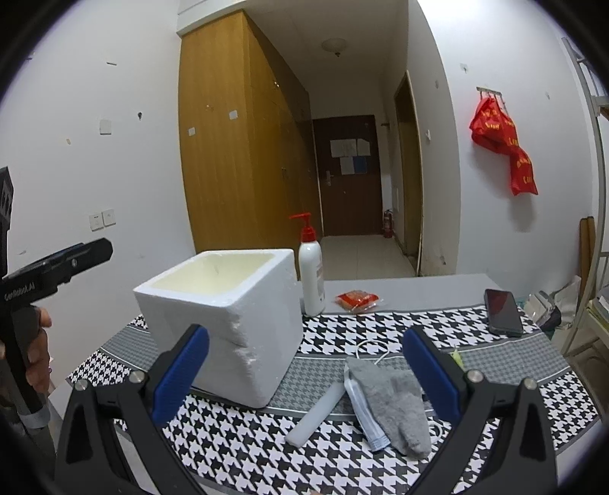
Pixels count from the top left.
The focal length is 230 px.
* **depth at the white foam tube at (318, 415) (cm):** 23.1
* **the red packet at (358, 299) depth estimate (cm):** 45.5
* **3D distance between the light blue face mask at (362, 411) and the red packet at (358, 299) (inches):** 10.5
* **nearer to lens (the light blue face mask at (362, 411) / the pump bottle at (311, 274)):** light blue face mask
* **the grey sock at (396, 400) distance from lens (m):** 0.215
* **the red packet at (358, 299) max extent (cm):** 8.9
